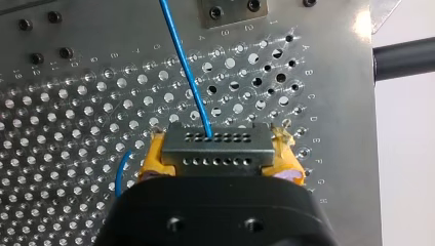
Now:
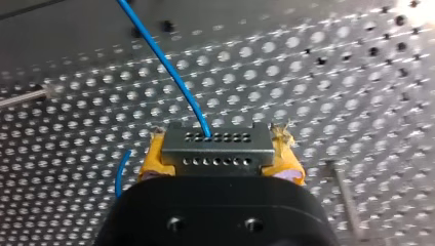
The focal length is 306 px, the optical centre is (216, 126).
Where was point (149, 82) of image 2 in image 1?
[49, 107]
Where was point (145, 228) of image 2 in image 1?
on the gripper
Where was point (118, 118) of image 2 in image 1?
[21, 142]
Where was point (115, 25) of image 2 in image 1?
[12, 51]
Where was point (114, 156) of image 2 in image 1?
[20, 180]
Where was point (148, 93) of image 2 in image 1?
[49, 118]
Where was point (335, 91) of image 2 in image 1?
[226, 117]
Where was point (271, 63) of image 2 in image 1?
[165, 90]
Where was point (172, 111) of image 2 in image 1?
[74, 135]
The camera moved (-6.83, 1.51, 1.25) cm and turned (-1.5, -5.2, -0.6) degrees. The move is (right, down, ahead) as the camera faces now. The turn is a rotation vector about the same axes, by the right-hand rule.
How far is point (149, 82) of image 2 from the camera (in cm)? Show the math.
Same point in image 1: (49, 107)
Lens distortion: small
Without the rotation = (49, 107) rotated by (1.5, 5.2, 0.6) degrees = (83, 98)
Disparity in x = 83 − 149 = -66 px
Pixels from centre = 83 − 216 = -133 px
Depth = (focal length × move right − pixels from centre × move ahead) / disparity = (306 × (-6.83) − (-133) × 1.25) / (-66) = (-2089.98 − (-166.25)) / (-66) = -1923.73 / (-66) = 29.1 cm
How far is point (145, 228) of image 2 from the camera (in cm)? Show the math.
Same point in image 1: it moves with the camera, so can't triangulate
Estimated depth ≈ 7.3 cm
